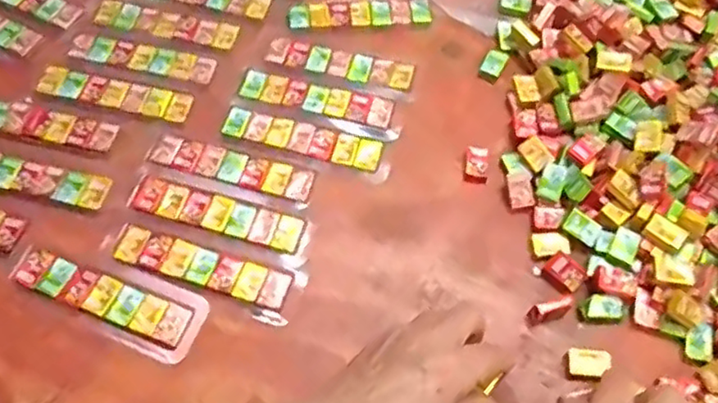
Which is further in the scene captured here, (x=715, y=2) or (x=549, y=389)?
(x=715, y=2)

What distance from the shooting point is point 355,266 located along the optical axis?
0.440 metres

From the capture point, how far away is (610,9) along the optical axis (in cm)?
53.8

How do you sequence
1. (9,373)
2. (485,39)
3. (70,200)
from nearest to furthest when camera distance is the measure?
(9,373) < (70,200) < (485,39)

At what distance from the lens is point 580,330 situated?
0.425 meters

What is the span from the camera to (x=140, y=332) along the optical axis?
1.338 feet

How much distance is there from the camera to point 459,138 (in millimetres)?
493

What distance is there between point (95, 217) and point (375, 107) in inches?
8.63

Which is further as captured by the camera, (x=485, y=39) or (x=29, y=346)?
(x=485, y=39)

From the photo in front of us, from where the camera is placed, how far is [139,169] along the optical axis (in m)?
0.465

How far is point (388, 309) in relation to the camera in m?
0.429

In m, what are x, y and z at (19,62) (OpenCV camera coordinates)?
(-0.264, -0.108, 0.502)

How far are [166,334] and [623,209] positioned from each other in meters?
0.319

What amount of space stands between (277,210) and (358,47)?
160 millimetres

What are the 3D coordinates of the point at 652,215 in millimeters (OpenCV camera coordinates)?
(200, 10, 441)

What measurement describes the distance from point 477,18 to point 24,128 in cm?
37.2

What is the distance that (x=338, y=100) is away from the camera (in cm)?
50.1

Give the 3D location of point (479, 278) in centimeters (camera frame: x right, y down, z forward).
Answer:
(8.3, 5.3, 44.3)

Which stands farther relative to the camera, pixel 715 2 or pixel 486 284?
pixel 715 2

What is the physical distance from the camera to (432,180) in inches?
18.71

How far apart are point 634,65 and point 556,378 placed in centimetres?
25.0

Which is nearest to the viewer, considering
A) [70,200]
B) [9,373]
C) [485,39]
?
[9,373]

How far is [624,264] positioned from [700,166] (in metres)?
0.088
